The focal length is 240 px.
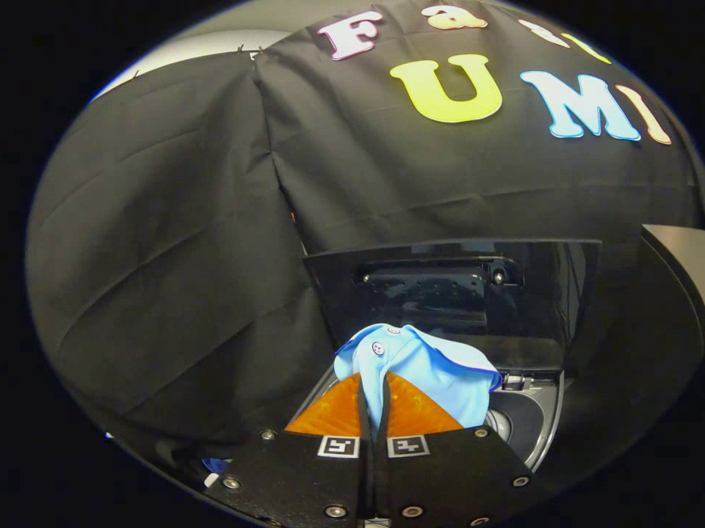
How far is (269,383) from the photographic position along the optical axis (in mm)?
697

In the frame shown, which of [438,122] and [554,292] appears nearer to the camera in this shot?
[554,292]

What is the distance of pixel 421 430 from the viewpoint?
0.070 meters

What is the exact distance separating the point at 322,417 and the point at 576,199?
82.9cm

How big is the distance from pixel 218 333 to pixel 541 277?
0.760 m

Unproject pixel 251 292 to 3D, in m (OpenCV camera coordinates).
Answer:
(-0.309, 0.097, 0.683)

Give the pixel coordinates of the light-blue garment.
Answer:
(427, 363)

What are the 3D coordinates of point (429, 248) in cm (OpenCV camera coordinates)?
(7.9, -1.8, 23.8)

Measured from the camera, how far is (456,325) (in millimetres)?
264

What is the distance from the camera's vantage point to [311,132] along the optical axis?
0.662m

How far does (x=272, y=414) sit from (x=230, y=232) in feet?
2.435

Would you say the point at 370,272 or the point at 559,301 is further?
the point at 370,272

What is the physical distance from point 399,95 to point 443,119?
0.166m

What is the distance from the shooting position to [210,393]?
567 millimetres

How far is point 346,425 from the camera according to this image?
77 millimetres

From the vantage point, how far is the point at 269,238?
715 millimetres

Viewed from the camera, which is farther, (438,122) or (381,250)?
(438,122)

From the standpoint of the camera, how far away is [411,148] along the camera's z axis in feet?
2.062
